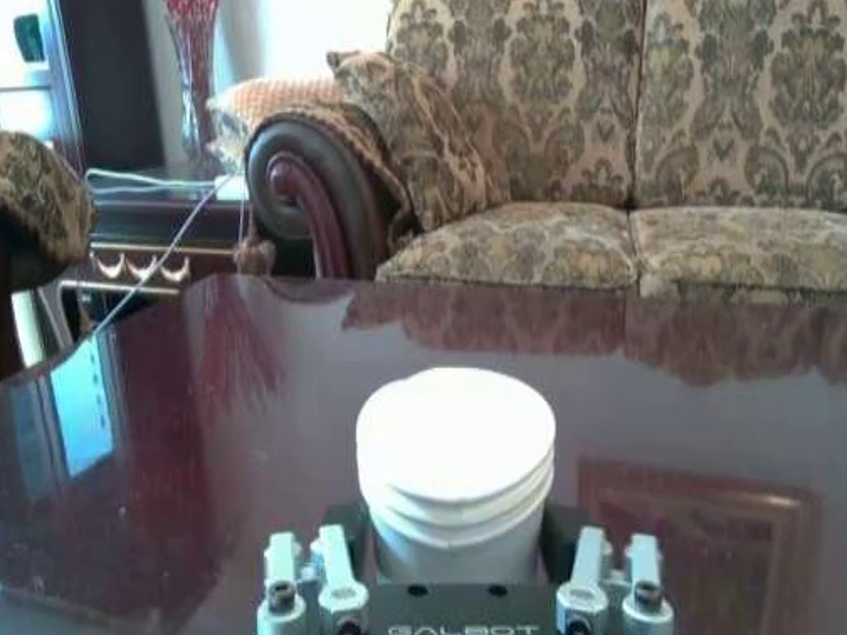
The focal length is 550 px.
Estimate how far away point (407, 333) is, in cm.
58.8
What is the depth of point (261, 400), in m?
0.469
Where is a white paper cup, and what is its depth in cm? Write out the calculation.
Pixel: (454, 442)
Opposite edges: (360, 475), (552, 475)
Apparent size = 552 − 360 = 192 px
Physical size ≈ 6.5 cm
Distance from the camera = focal length × physical size ÷ apparent size = 550 × 6.5 ÷ 192 = 18.6 cm
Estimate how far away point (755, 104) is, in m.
1.394
